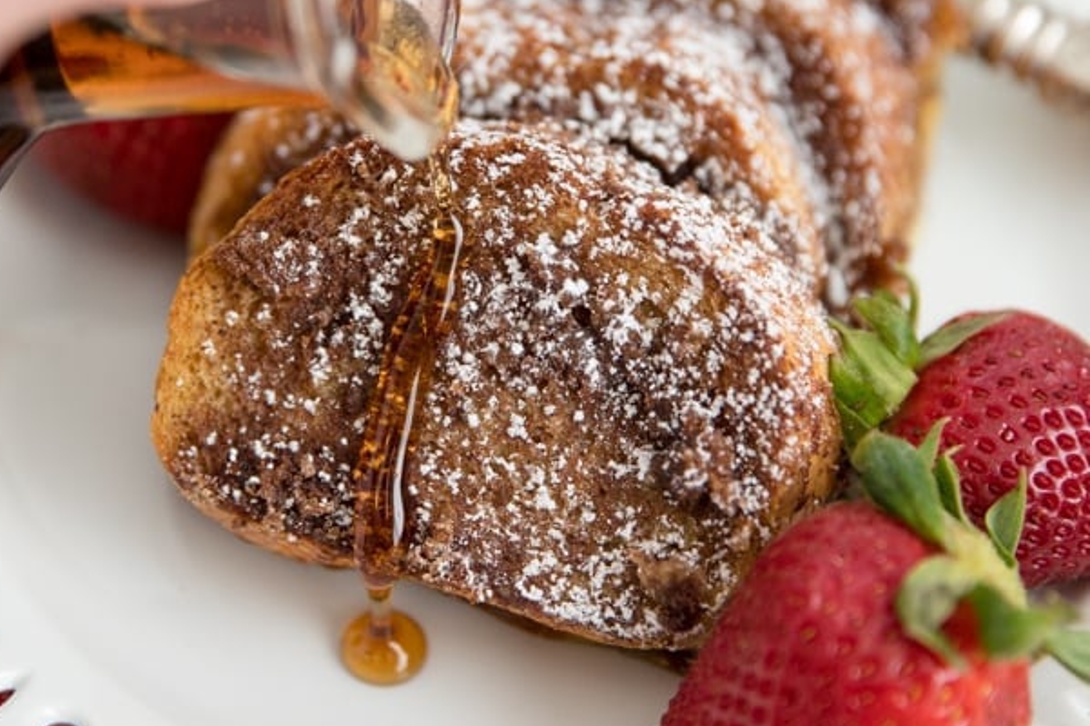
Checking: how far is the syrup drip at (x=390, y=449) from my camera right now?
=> 32.0 cm
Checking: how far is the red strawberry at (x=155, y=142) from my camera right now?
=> 36.7 cm
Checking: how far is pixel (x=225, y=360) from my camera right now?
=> 32.6 cm
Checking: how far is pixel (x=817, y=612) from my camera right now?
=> 29.2 cm
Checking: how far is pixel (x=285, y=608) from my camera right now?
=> 33.5 cm
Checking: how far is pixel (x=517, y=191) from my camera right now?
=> 32.5 cm
